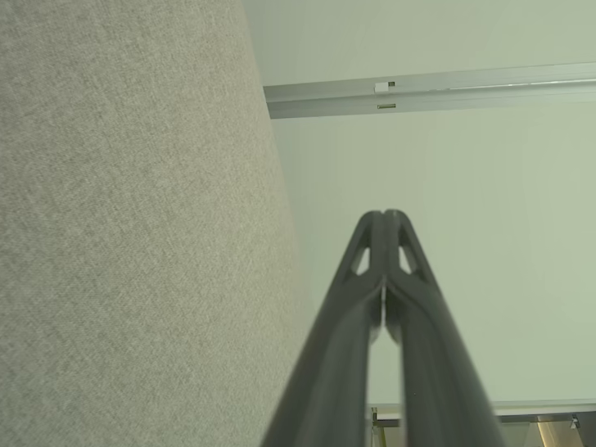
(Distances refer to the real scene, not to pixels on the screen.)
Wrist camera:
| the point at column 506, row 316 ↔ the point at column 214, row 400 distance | 916 mm. |
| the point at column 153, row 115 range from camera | 235 mm. |
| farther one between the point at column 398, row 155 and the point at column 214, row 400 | The point at column 398, row 155. |
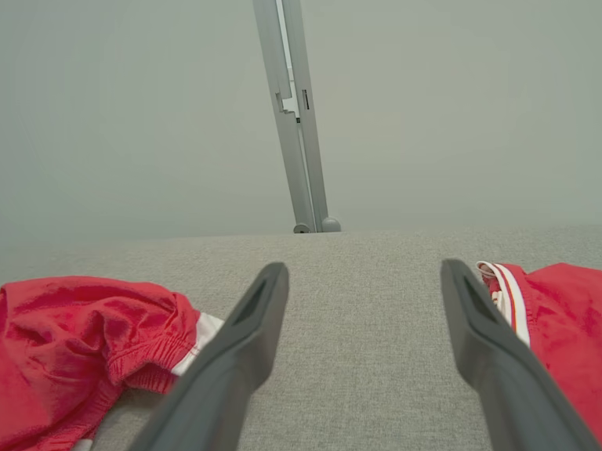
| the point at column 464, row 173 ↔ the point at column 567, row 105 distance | 203 mm. |
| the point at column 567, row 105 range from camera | 617 mm. |
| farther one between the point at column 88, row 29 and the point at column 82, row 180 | The point at column 82, row 180. |
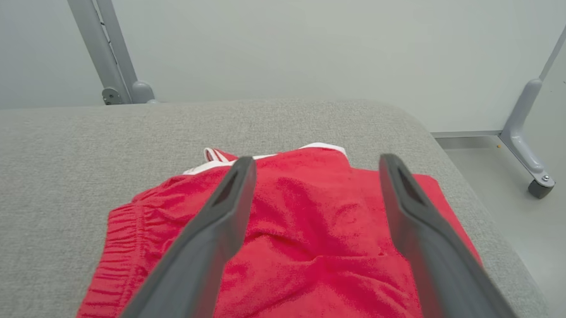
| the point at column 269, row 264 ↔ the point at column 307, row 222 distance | 35 mm. |
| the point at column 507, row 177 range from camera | 829 mm. |
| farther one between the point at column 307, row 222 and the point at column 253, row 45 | The point at column 253, row 45. |
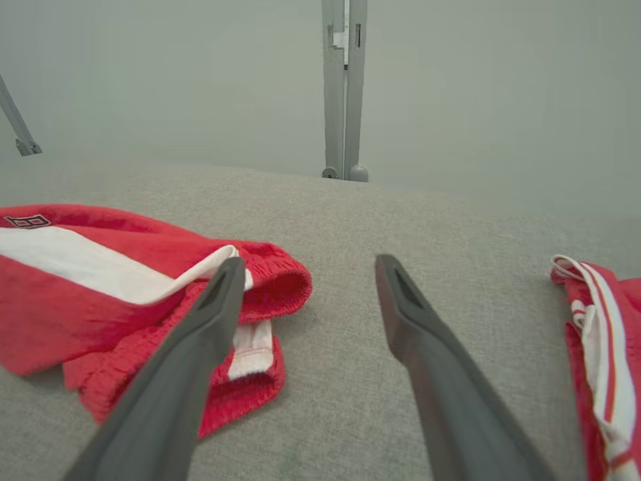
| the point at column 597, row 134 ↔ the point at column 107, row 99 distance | 1040 mm. |
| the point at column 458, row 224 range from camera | 325 mm. |
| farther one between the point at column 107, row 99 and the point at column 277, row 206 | The point at column 107, row 99. |
